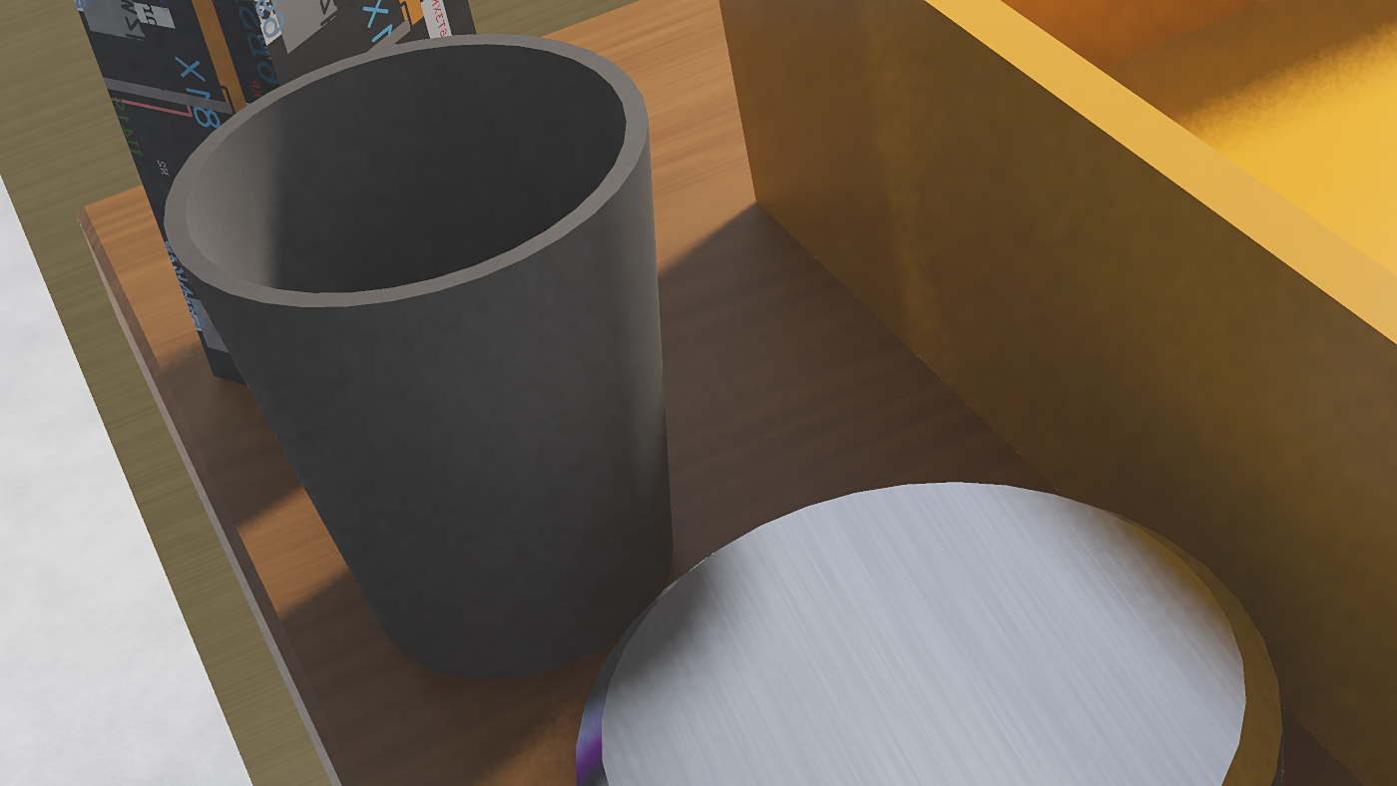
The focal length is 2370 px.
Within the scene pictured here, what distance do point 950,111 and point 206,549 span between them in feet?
1.803

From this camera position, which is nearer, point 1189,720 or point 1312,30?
point 1189,720

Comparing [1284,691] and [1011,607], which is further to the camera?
[1284,691]

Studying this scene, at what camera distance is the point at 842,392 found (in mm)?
389

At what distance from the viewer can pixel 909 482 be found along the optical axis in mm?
368

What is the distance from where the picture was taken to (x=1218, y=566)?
0.319 metres

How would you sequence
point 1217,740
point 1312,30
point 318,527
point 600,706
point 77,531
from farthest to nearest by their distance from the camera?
1. point 77,531
2. point 1312,30
3. point 318,527
4. point 600,706
5. point 1217,740

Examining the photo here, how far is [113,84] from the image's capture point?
1.261ft

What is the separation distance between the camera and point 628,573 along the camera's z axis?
1.134 feet

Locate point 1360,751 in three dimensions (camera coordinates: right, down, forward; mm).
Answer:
(85, 46, 303)

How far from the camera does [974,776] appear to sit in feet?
0.890

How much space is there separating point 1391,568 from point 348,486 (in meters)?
0.137

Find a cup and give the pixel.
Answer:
(467, 379)

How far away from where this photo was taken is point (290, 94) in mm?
342

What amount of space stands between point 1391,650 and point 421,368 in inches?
4.92

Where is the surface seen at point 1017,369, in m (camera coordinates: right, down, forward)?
(0.048, -0.004, 0.356)

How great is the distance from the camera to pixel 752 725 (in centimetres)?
28.4

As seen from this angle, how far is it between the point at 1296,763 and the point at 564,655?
0.346ft
